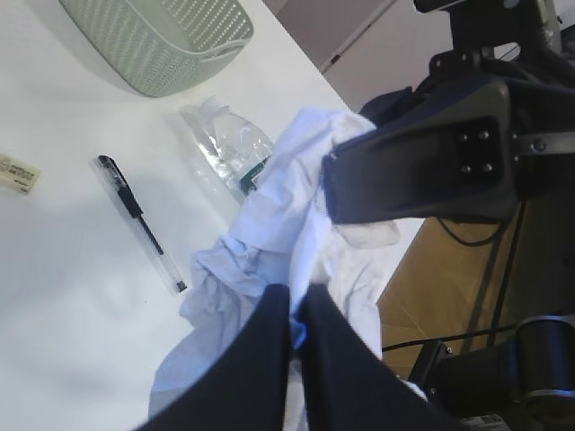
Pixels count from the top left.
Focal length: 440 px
**How far off is the surface at (404, 330) from whoever took this picture (inches)?**
64.1

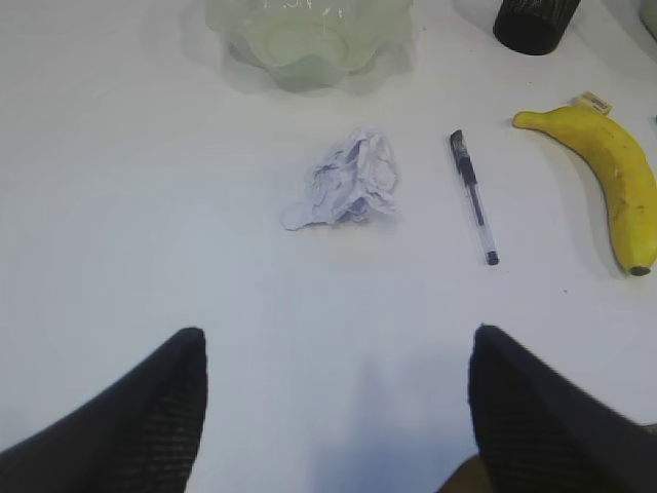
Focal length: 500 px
**How far off is the surface at (334, 377) from whoever took this picture (inches)?**
13.5

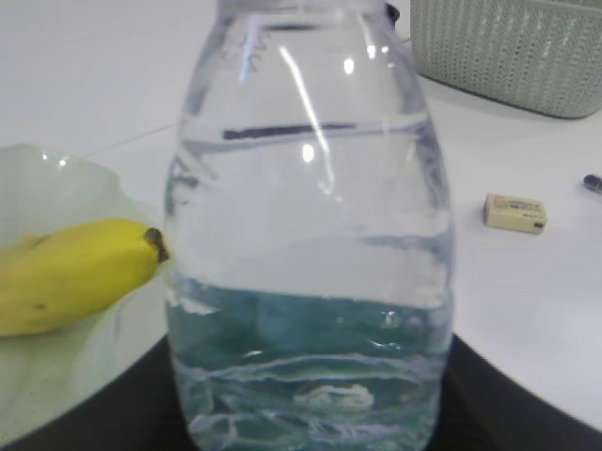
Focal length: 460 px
**How far off is the surface at (1, 166) from whoever took this picture (inches)?**
9.6

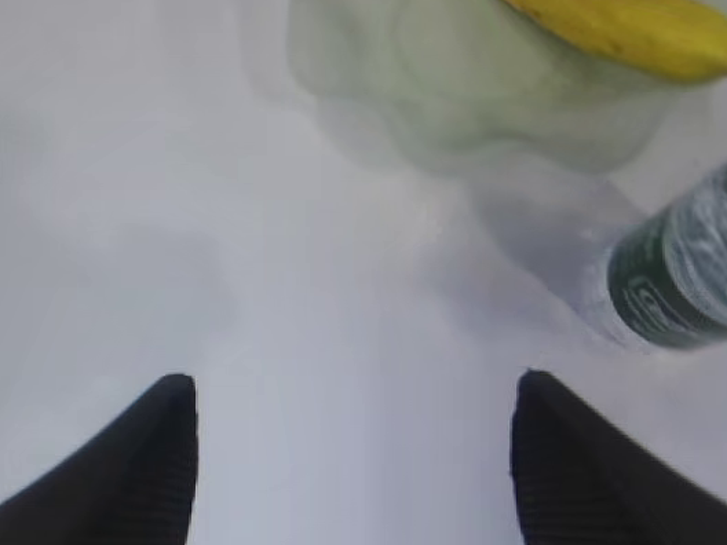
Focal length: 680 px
**How far off is the surface at (358, 273) from whoever took this picture (inches)?**
13.1

